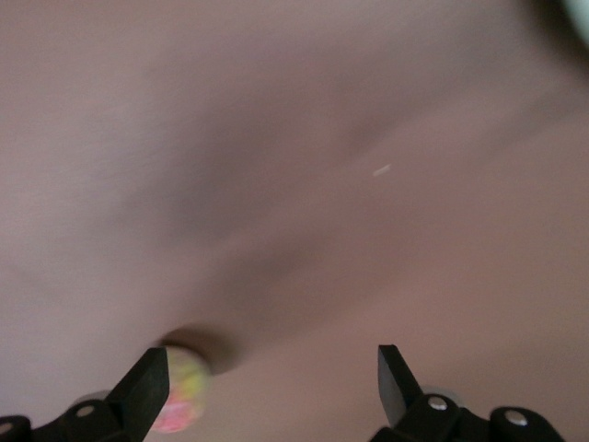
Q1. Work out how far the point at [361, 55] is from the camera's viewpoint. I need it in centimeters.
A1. 21.6 cm

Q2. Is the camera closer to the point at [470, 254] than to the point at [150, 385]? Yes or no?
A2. No

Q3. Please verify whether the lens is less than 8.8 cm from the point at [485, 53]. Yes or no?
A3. No

